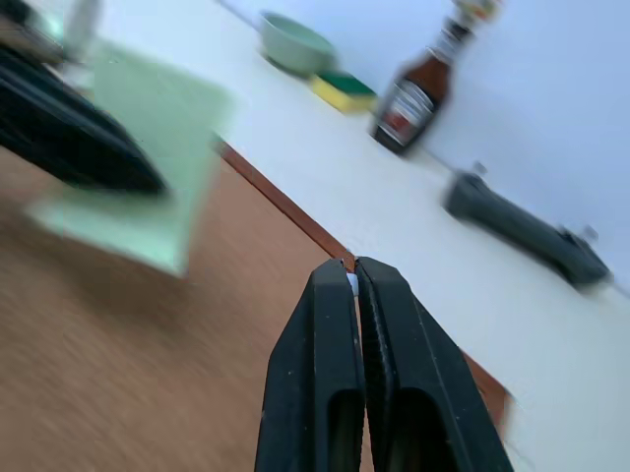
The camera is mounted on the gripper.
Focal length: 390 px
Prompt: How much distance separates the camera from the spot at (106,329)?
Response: 6.7 in

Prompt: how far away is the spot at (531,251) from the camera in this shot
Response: 19.1 in

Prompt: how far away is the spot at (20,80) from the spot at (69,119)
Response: 0.7 in

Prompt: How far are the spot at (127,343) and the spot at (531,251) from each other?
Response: 18.8 in

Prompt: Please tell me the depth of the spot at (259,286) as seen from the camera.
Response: 9.0 in

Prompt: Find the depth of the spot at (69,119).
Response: 5.0 in

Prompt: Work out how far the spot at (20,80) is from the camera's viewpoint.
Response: 4.8 in

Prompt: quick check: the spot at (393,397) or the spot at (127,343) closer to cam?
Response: the spot at (393,397)

